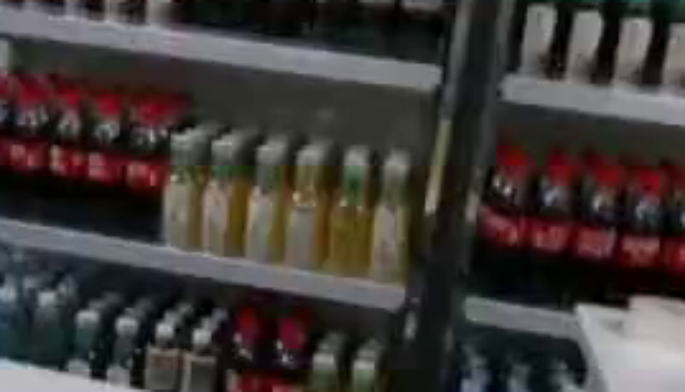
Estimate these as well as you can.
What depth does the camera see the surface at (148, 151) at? approx. 145 centimeters
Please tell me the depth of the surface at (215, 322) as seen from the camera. approx. 152 centimeters
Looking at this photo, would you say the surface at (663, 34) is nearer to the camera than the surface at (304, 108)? yes
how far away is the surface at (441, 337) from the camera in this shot approx. 129 centimeters
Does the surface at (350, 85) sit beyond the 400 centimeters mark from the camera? no
